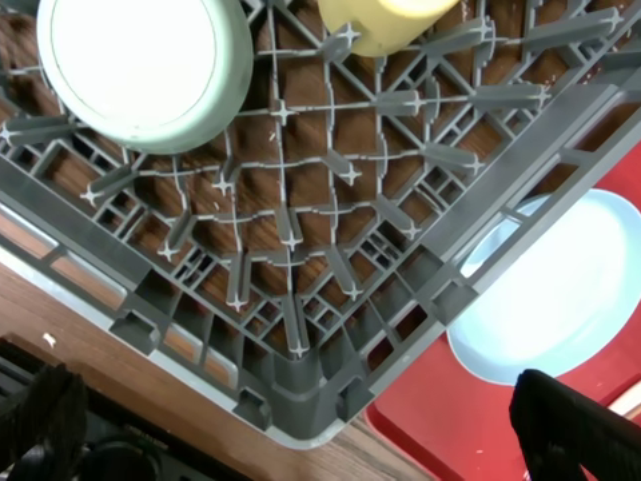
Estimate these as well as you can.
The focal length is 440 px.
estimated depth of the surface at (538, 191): 0.308 meters.
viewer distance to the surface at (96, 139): 0.298 meters.
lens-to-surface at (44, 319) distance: 0.344 meters.
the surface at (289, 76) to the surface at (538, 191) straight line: 0.193 meters.
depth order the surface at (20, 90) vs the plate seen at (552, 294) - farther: The plate seen at (552, 294).
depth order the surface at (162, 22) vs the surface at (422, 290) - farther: The surface at (422, 290).
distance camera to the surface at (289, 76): 0.308 meters.
